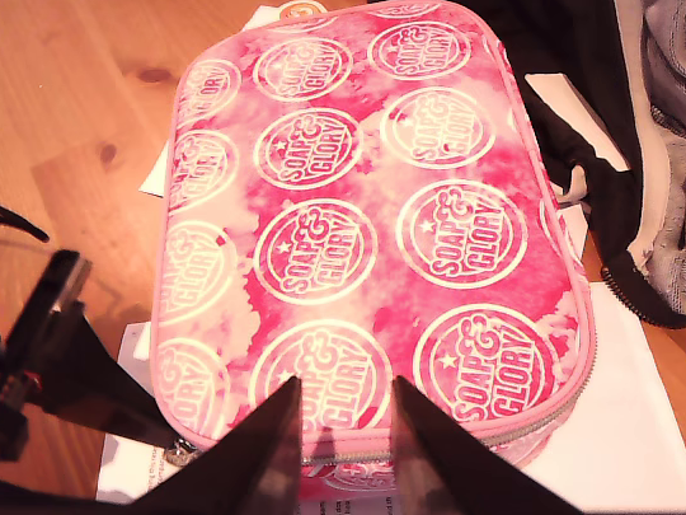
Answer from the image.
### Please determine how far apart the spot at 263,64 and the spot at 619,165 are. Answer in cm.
23 cm

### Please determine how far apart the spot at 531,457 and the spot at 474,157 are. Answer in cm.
15 cm

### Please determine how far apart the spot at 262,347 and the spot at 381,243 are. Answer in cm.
7 cm

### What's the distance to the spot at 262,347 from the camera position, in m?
0.24 m

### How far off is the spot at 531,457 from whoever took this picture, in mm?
279 mm

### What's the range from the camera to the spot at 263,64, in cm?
33 cm

